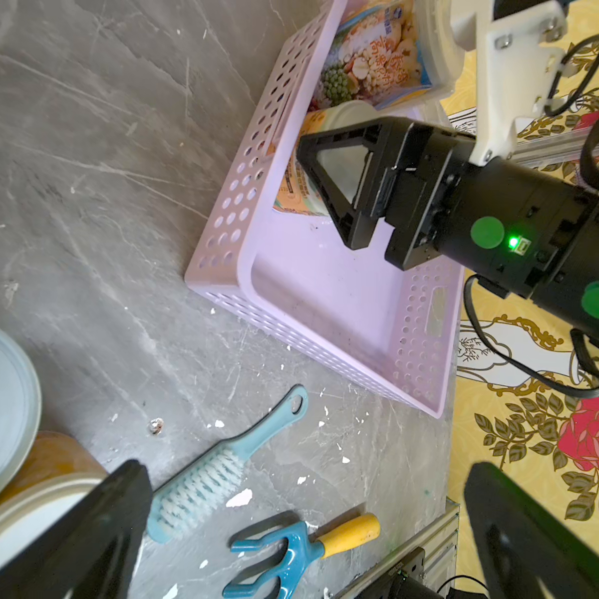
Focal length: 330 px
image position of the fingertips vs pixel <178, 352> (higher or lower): lower
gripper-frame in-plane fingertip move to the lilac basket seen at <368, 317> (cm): right 8.4 / down 13.1
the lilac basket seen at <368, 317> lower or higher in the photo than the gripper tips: higher
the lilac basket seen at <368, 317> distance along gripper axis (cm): 30.1
